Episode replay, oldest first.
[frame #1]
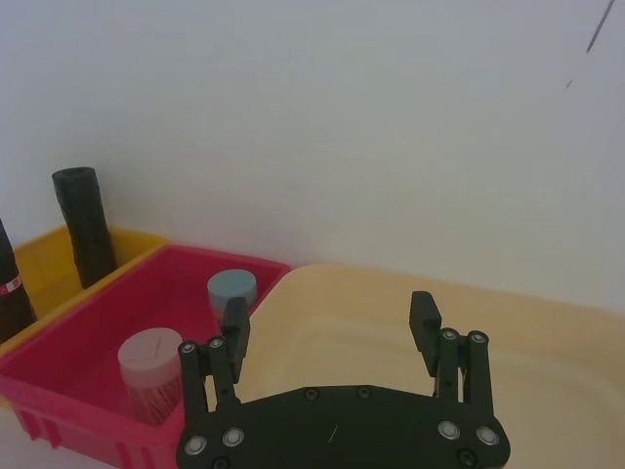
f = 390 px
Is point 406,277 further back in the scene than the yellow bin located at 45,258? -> No
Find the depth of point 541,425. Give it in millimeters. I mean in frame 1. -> Approximately 337 millimetres
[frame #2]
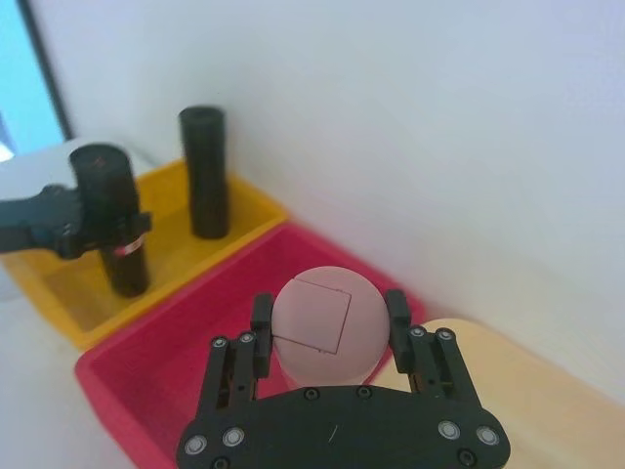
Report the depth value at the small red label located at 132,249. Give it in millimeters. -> Approximately 360 millimetres
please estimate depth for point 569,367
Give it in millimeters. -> Approximately 302 millimetres
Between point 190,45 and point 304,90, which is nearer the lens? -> Point 304,90
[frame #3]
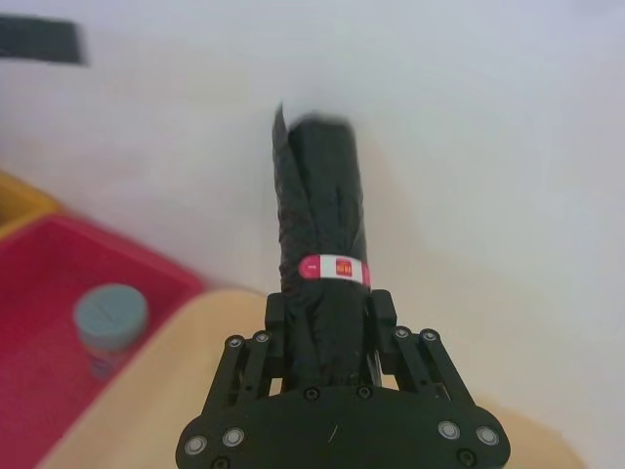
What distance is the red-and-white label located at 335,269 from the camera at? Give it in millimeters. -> Approximately 160 millimetres
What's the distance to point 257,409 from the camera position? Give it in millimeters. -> Approximately 105 millimetres
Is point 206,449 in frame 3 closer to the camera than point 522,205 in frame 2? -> Yes
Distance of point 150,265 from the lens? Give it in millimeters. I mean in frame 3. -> Approximately 348 millimetres
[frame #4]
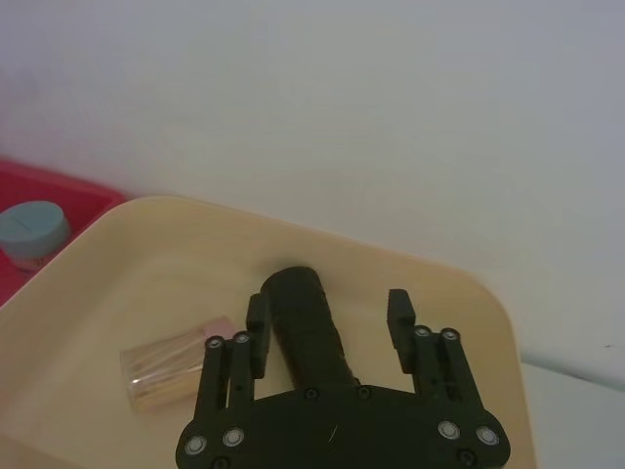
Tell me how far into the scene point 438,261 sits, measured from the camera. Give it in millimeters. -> Approximately 341 millimetres
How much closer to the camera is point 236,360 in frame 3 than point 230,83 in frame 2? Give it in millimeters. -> 262 millimetres
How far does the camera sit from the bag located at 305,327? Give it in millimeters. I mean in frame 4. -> Approximately 307 millimetres
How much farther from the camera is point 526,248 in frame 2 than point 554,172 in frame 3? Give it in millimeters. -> 73 millimetres
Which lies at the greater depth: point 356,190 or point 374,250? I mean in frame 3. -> Point 374,250
